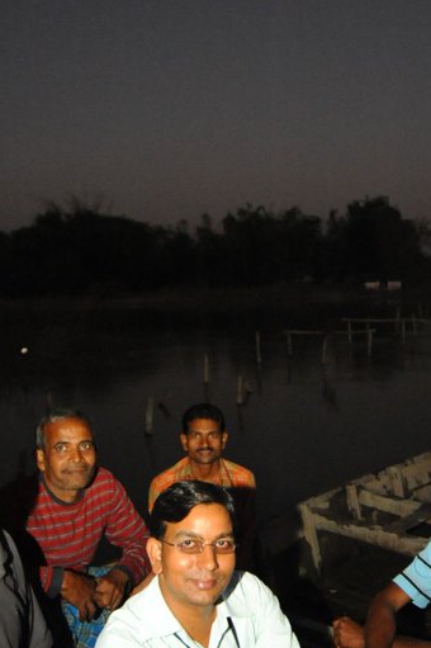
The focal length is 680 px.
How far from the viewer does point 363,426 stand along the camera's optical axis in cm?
1509

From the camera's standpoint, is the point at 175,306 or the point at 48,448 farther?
the point at 175,306

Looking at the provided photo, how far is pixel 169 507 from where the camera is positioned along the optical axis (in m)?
2.21

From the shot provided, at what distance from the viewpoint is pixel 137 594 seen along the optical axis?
7.41 feet

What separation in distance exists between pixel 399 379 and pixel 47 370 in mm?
12900

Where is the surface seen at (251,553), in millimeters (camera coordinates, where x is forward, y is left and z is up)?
(5087, -275, -1751)

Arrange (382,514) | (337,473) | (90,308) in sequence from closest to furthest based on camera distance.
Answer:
(382,514)
(337,473)
(90,308)

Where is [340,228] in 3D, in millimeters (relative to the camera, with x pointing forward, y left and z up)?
(65751, -12209, 9241)

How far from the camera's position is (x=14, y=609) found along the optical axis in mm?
2439

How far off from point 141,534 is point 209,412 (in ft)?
2.93

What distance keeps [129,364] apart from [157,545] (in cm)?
2463

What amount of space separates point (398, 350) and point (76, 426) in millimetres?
24382

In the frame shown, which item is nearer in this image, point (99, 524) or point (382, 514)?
point (99, 524)

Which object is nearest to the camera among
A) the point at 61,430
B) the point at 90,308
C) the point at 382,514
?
the point at 61,430

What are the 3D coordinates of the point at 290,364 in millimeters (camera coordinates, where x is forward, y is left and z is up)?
(25142, -2833, -1514)

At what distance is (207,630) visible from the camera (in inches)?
90.7

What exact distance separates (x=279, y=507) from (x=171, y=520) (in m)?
8.29

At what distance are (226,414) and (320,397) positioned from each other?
8.79ft

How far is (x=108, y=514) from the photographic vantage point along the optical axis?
14.3 ft

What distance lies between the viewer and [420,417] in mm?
15567

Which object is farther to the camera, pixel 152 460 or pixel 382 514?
pixel 152 460

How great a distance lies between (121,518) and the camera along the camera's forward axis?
439 centimetres

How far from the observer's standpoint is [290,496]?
10705mm
